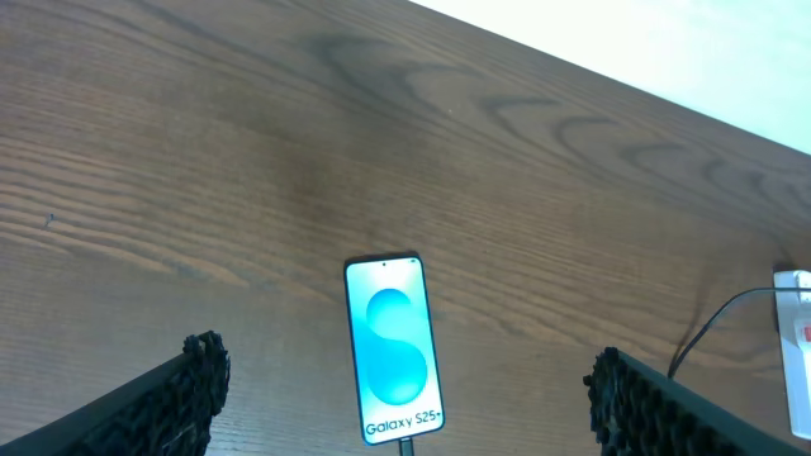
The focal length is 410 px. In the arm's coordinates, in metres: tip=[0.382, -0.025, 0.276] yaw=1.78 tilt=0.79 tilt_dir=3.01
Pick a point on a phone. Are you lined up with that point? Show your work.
Phone: at (401, 407)
Where the gripper would land, going straight down: (302, 351)
Error right in the picture ≈ 0.086 m
Error up in the picture ≈ -0.047 m
Picture right, in the arm's axes = (cos(yaw), sin(yaw)) = (cos(1.78), sin(1.78)) = (-0.208, 0.978)
Picture up, in the arm's axes = (-sin(yaw), cos(yaw)) = (-0.978, -0.208)
Move = error right × picture right + error up × picture up = 0.086 × (-0.208, 0.978) + (-0.047) × (-0.978, -0.208) = (0.028, 0.094) m
Target = tip + move = (0.382, -0.025) + (0.028, 0.094) = (0.410, 0.069) m
Distance to move = √(0.028² + 0.094²) = 0.098 m
Lined up (within 0.02 m)? 0.098 ≥ 0.02, so no
